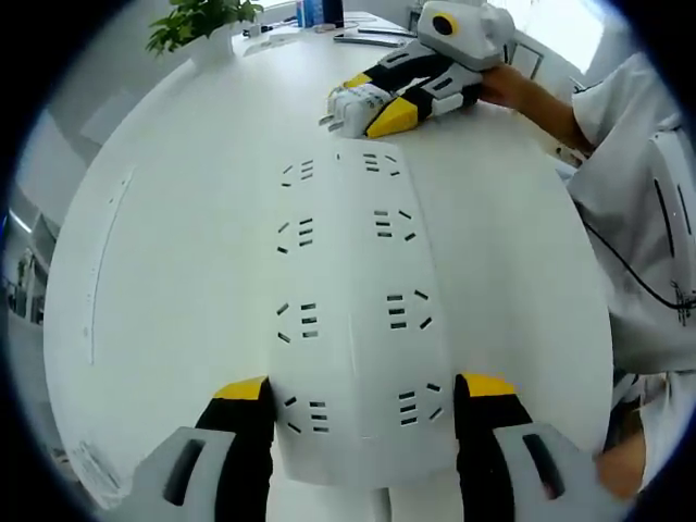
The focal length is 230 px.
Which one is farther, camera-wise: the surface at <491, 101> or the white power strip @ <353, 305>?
The surface at <491, 101>.
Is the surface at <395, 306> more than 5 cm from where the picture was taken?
Yes.
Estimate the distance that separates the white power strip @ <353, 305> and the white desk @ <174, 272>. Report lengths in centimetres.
Approx. 15.2 cm.
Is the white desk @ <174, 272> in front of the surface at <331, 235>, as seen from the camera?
No.
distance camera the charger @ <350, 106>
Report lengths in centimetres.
Approx. 15.2 cm.
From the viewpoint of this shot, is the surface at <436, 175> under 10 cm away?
No.
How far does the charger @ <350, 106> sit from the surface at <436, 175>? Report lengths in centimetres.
Approx. 9.1 cm.
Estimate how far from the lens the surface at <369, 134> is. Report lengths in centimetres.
Approx. 17.2 cm.
